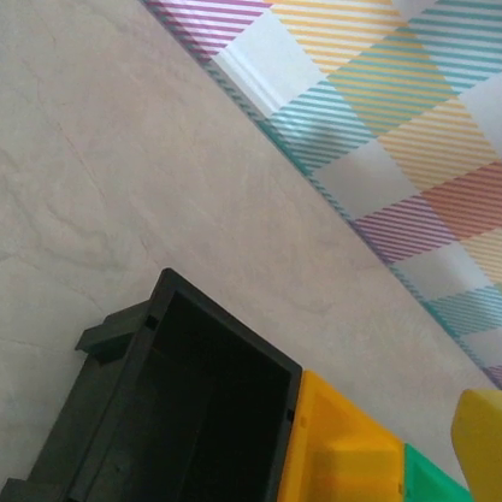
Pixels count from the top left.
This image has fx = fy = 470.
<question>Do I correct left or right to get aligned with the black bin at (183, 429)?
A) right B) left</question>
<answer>B)</answer>
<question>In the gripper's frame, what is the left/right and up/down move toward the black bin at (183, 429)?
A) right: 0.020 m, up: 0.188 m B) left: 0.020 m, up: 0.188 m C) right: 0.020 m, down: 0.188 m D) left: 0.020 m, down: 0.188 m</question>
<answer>D)</answer>
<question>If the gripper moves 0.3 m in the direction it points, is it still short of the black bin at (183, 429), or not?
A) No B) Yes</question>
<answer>A)</answer>
